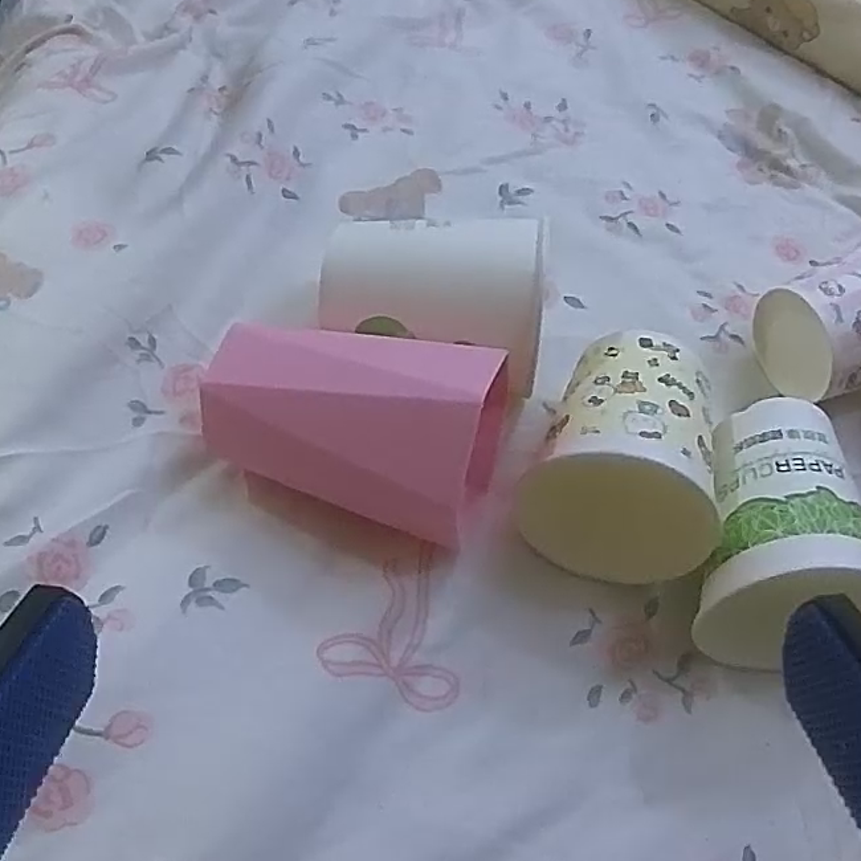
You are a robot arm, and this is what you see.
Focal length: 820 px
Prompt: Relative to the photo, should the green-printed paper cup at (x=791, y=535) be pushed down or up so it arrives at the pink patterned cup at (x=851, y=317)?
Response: up

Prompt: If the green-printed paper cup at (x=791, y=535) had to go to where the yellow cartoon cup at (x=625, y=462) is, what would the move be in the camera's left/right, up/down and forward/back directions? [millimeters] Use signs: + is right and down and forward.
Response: (-55, -24, 6)

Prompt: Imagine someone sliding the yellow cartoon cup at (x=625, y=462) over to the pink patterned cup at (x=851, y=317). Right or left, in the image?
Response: right

